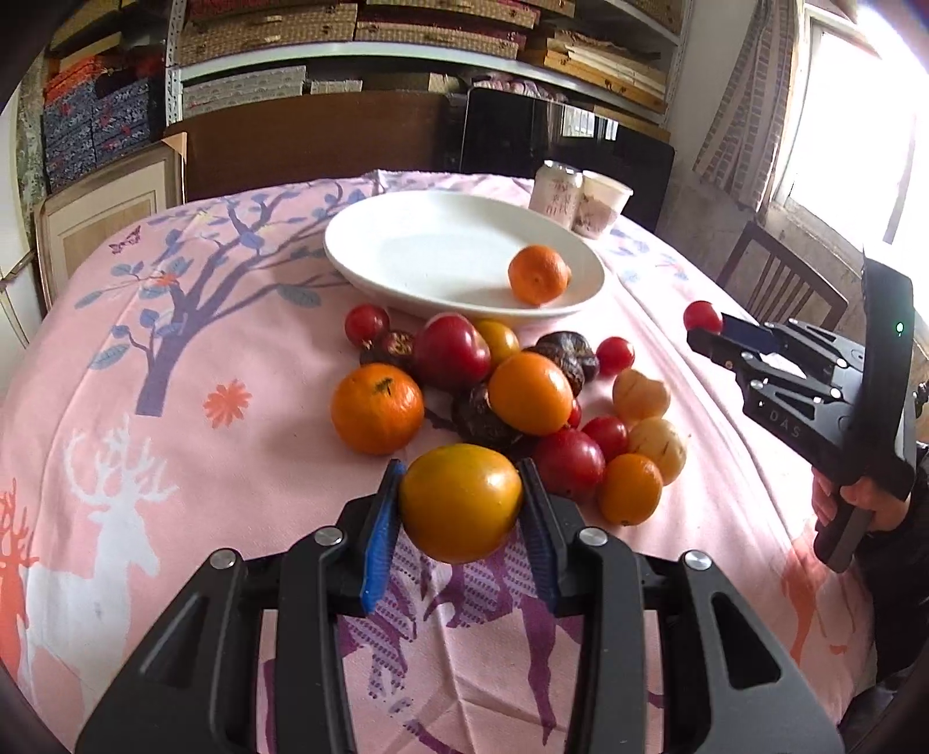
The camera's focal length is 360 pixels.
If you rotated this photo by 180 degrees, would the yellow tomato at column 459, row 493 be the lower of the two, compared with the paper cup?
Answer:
no
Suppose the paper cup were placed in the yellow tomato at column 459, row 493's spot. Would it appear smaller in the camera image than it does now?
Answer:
no
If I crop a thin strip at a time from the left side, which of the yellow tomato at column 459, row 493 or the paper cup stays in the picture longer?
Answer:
the paper cup
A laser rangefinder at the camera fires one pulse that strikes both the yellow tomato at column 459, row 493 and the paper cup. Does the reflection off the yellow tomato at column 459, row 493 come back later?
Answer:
no
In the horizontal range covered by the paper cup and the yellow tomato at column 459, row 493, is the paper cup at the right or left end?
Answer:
right
